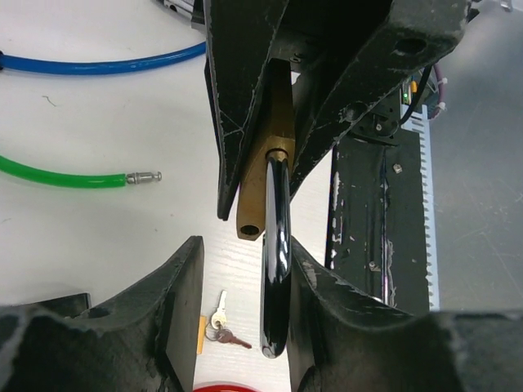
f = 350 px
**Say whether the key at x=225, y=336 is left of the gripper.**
Yes

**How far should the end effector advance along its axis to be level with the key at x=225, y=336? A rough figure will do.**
23 millimeters

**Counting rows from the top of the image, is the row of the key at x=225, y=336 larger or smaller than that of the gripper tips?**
Larger

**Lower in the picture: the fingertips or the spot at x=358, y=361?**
The spot at x=358, y=361

